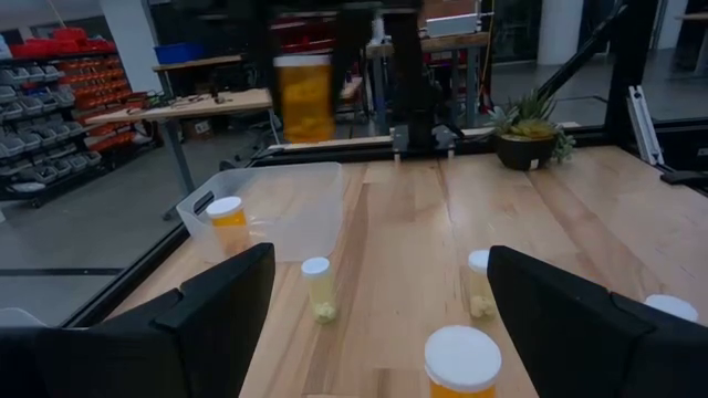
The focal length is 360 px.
**Question:** How should the TCP move vertically in its camera image, up or down, to point straight at the round white cap @ (x=675, y=304)?
**Answer:** Down.

**Question:** If the gripper were to line up with the round white cap @ (x=675, y=304), would it shift left or right?
**Answer:** Right.

**Question:** how far ahead of the gripper tips is the round white cap @ (x=675, y=304) along its axis
Answer in metres. A rough figure will do.
**Answer:** About 0.10 m.

